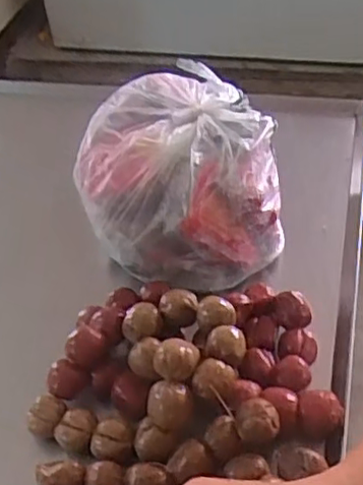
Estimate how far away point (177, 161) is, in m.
0.604
